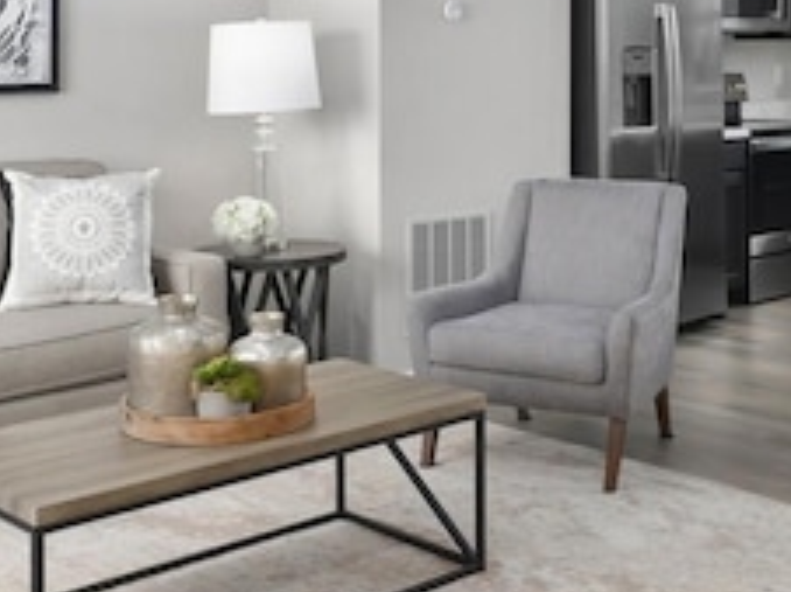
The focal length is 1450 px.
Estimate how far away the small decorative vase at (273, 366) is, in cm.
332.0
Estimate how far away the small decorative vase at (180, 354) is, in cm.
323.8
